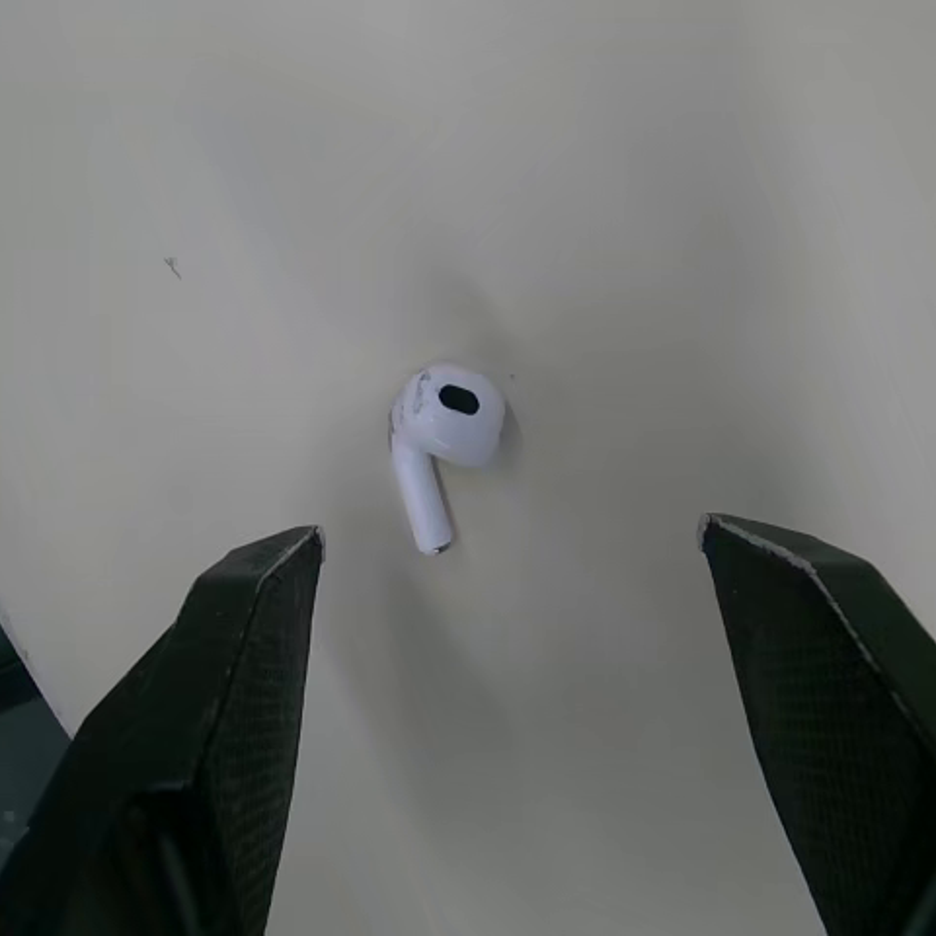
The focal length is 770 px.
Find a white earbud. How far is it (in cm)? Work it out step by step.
Location: (447, 410)
Endpoints: (405, 507), (471, 373)
Size in the image = √((471 - 405)² + (507 - 373)²) = 149 px
True size ≈ 2.4 cm
Depth = focal length · true size / size in the image = 770 · 2.4 / 149 = 12.4 cm
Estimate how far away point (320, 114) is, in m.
0.112
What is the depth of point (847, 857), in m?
0.067
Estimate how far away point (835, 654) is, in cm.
6.8
